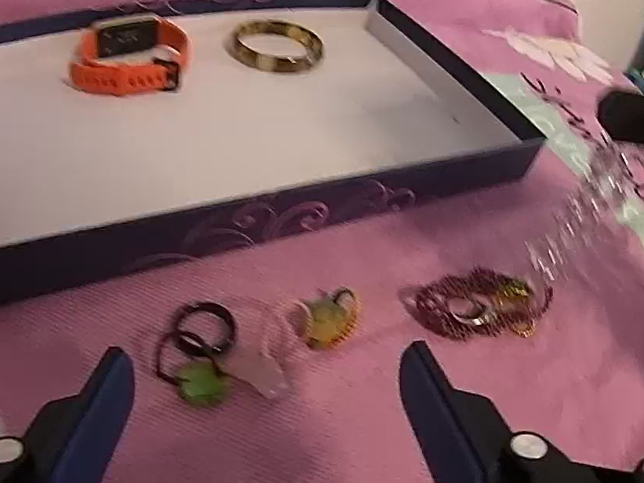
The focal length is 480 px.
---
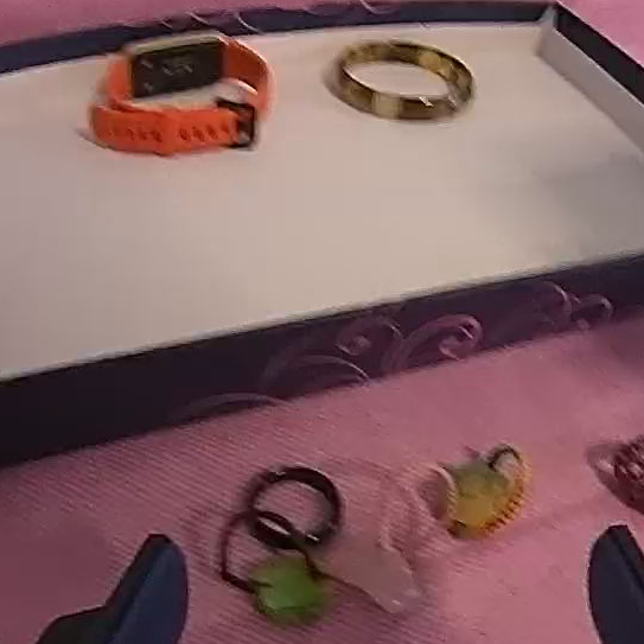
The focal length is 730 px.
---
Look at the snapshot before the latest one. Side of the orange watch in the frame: left.
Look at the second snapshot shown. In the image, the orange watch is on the left.
